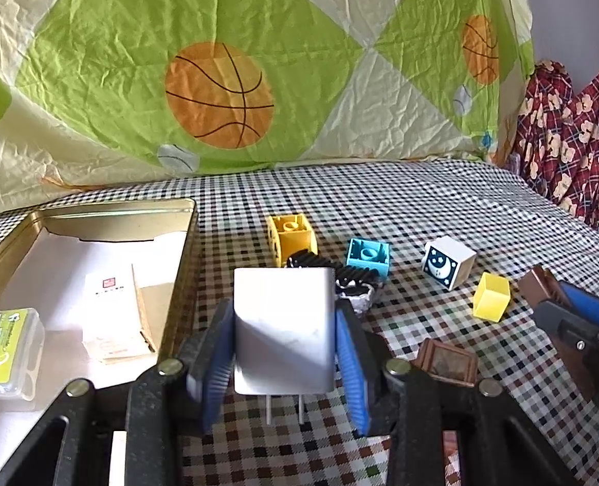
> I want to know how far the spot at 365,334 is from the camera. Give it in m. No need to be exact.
approx. 0.10 m
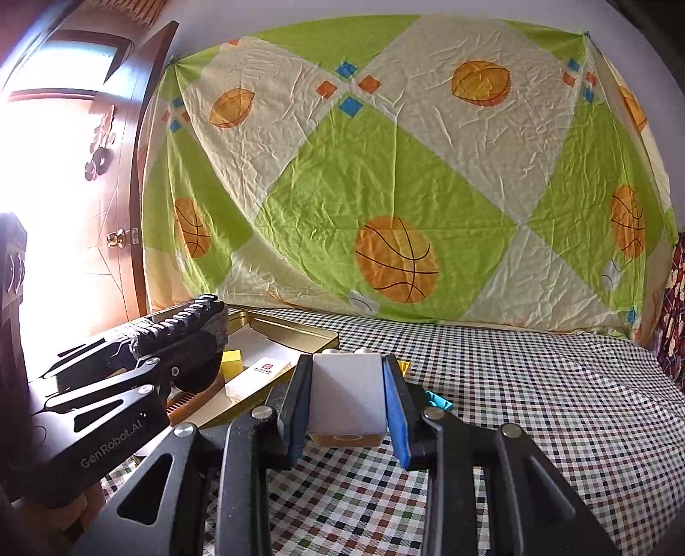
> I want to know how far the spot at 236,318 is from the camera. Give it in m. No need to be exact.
approx. 0.42 m
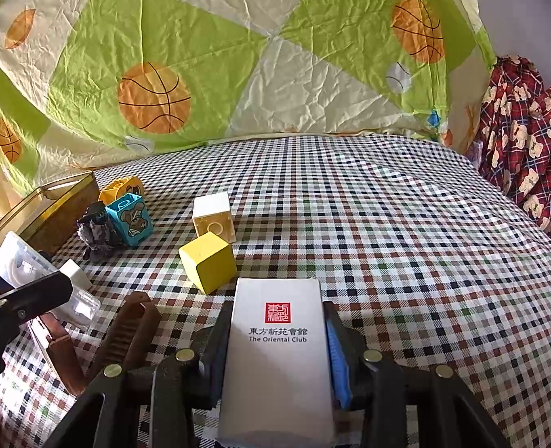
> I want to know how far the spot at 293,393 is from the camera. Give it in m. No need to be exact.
approx. 0.07 m
